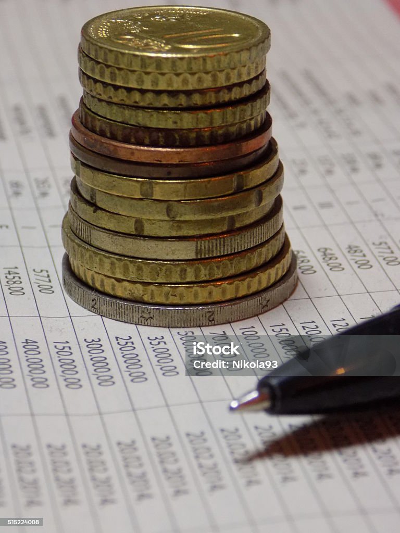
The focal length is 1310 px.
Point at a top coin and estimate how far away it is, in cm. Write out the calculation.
Pixel: (175, 39)
Opposite edges: (80, 38), (269, 39)
Size in the image = √((269 − 80)² + (39 − 38)²) = 189 px
True size ≈ 2.0 cm
Depth = focal length × true size ÷ size in the image = 1310 × 2.0 ÷ 189 = 13.9 cm
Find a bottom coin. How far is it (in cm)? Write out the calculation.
Pixel: (177, 311)
Opposite edges: (67, 293), (286, 298)
Size in the image = √((286 − 67)² + (298 − 293)²) = 219 px
True size ≈ 2.4 cm
Depth = focal length × true size ÷ size in the image = 1310 × 2.4 ÷ 219 = 14.4 cm
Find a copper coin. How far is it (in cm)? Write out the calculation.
Pixel: (162, 169)
Opposite edges: (72, 153), (261, 157)
Size in the image = √((261 − 72)² + (157 − 153)²) = 189 px
True size ≈ 2.0 cm
Depth = focal length × true size ÷ size in the image = 1310 × 2.0 ÷ 189 = 13.9 cm
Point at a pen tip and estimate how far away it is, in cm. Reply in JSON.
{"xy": [251, 402], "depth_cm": 12.3}
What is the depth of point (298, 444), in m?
0.128
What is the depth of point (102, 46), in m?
0.134
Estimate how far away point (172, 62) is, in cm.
13.2
